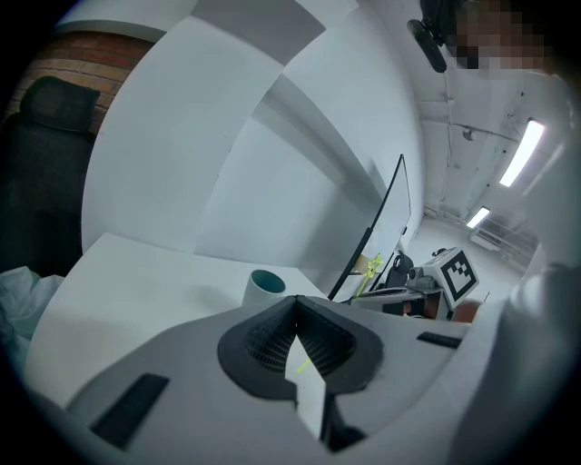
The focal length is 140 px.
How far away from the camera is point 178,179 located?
0.30 metres

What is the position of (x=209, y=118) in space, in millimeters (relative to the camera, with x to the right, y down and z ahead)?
(-229, -311, 281)

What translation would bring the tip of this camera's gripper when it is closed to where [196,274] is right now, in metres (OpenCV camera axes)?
(-0.278, 0.071, 0.222)

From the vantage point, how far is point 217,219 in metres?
0.58

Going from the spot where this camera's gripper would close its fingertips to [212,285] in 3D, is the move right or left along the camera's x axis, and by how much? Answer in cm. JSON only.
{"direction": "left", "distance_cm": 22.5}

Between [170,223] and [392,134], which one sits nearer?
[170,223]

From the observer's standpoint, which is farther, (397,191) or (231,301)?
(397,191)

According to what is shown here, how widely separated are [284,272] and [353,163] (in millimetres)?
780

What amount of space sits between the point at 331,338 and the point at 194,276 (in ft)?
1.28

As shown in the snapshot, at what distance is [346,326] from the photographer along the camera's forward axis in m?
0.06

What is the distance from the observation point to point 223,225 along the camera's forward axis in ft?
1.98

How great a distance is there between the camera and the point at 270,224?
743 mm

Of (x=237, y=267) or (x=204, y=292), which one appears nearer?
(x=204, y=292)

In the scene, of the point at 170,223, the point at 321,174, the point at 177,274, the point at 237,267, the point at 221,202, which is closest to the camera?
the point at 177,274

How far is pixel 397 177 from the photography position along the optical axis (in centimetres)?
74.9

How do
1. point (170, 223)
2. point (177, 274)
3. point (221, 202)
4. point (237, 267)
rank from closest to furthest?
point (177, 274) < point (170, 223) < point (237, 267) < point (221, 202)

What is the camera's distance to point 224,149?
1.118 feet

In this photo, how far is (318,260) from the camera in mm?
1131

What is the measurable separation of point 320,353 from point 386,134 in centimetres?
129.8

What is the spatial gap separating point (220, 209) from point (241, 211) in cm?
9.7

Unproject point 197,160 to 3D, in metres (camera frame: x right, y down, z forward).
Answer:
(-0.263, -0.197, 0.313)

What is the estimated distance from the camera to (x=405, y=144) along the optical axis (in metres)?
1.04

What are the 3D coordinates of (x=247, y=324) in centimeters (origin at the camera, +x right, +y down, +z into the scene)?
(-2.5, 5.2, 6.5)

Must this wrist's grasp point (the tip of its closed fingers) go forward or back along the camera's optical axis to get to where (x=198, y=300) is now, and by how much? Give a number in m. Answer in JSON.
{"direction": "forward", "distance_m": 0.152}

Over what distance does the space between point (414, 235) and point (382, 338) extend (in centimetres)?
413.2

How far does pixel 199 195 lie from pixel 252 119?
41.1cm

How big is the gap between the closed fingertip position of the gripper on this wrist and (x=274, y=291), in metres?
0.21
